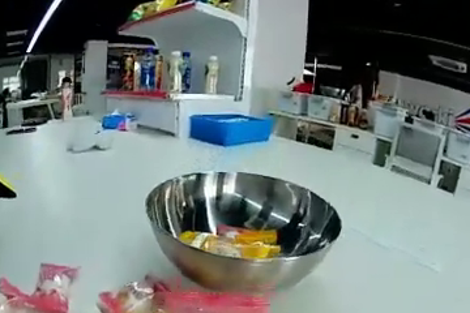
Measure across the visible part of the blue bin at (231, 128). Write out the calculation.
Actual size ≈ 32.8 cm
Edge pixels: (189, 130), (272, 130)
Size in the image = 272 − 189 = 83 px
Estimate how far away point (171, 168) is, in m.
0.667
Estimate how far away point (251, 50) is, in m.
1.106
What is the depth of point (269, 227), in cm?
33.6
